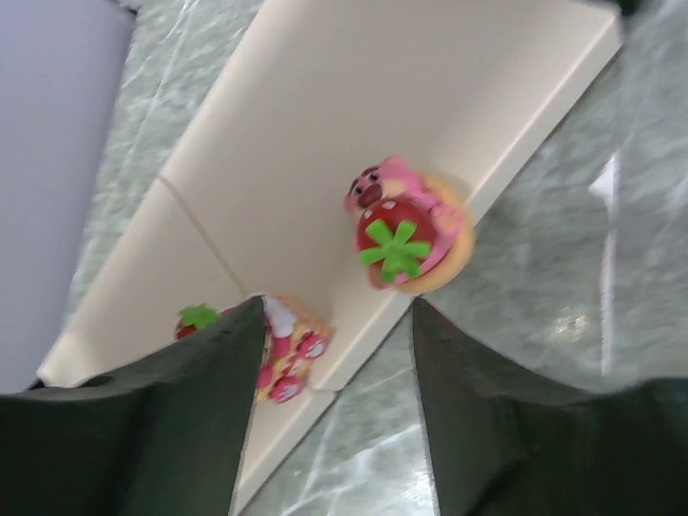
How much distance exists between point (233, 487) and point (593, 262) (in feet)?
0.566

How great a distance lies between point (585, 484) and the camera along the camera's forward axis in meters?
0.043

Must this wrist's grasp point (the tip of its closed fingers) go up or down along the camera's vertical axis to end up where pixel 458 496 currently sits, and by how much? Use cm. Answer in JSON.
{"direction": "down", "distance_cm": 2.8}

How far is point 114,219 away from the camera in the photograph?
0.438 metres

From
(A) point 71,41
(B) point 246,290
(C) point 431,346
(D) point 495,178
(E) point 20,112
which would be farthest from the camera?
(A) point 71,41

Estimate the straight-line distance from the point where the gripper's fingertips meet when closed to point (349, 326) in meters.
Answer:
0.076

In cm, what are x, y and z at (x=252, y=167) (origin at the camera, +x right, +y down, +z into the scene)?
(-7.0, -6.2, 29.5)

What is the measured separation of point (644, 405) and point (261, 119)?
11.87 inches

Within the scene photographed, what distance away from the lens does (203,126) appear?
0.336 meters

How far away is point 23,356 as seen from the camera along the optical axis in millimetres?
455

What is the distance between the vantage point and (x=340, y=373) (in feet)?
0.749

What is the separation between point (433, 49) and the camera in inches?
9.07

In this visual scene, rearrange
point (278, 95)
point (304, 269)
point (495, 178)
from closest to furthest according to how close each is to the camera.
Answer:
point (495, 178) < point (304, 269) < point (278, 95)

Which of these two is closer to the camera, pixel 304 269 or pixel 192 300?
pixel 304 269

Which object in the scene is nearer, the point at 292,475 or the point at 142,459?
the point at 142,459

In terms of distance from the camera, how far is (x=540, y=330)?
197 millimetres

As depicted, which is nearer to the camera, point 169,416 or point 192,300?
point 169,416

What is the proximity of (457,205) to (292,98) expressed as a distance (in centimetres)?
16.1

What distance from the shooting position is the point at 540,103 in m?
0.191

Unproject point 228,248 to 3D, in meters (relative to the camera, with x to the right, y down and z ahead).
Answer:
(-0.085, -0.005, 0.291)

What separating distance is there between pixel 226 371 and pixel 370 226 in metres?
0.086

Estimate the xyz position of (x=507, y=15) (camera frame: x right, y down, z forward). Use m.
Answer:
(0.078, -0.120, 0.210)

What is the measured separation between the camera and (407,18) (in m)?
0.245

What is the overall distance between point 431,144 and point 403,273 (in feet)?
0.281

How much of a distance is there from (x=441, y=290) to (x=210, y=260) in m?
0.165

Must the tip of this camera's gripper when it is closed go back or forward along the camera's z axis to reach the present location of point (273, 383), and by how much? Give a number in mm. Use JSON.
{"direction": "forward", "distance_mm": 69}

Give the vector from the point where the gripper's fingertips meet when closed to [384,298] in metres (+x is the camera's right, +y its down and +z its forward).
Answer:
(0.022, 0.003, 0.066)
